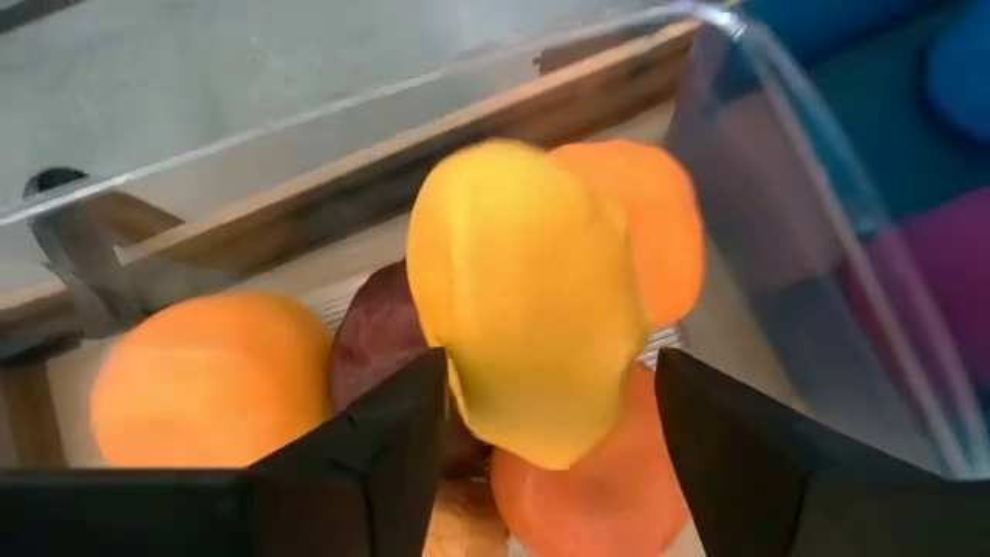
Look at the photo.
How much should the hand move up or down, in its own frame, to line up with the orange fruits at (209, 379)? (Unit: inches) Down: 0.9 inches.
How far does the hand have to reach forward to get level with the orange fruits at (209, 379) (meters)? About 0.034 meters.
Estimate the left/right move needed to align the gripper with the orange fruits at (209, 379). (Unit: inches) Left: 3.8 inches.
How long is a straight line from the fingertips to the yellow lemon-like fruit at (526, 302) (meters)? About 0.017 meters.
